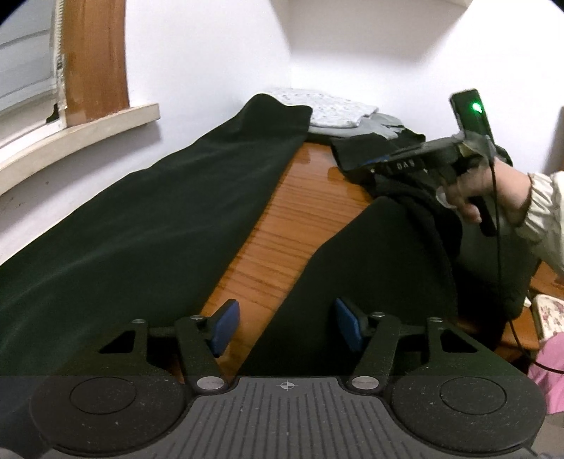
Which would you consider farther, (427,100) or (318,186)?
(427,100)

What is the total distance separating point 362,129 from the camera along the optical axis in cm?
49.4

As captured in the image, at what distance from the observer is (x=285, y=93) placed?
617mm

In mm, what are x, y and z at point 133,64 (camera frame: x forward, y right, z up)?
(287, -237, 272)

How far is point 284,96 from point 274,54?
0.511ft

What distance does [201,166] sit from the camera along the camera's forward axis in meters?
0.355

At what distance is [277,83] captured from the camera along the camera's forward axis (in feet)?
2.185

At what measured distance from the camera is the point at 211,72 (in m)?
0.443

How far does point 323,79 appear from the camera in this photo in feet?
2.270

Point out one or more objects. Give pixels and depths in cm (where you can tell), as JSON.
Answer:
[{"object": "wooden table", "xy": [282, 219], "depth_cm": 26.6}, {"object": "window sill", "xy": [78, 138]}]

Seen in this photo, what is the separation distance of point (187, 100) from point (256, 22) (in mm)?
311

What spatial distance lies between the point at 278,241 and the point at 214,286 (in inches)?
2.93

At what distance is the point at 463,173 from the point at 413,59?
1.989 feet

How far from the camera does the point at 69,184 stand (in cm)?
26.3

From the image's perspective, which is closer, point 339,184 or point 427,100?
point 339,184

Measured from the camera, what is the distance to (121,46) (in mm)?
235

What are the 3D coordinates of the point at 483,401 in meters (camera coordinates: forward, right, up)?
(0.041, 0.047, -0.039)

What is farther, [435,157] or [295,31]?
[295,31]
